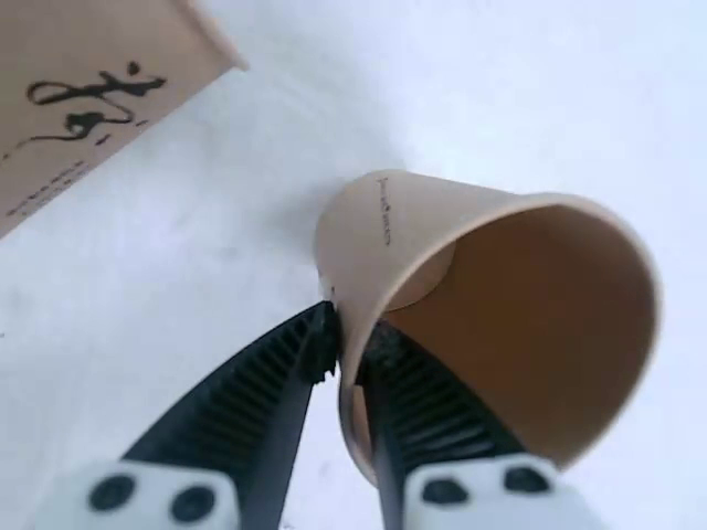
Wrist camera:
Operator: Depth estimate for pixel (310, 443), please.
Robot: About 22.7 centimetres
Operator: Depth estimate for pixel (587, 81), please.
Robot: About 22.4 centimetres
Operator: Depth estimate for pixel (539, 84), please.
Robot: About 21.6 centimetres
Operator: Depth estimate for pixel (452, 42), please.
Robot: About 19.9 centimetres
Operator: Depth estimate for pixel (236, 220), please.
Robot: About 19.0 centimetres
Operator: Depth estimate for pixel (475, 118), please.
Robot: About 21.0 centimetres
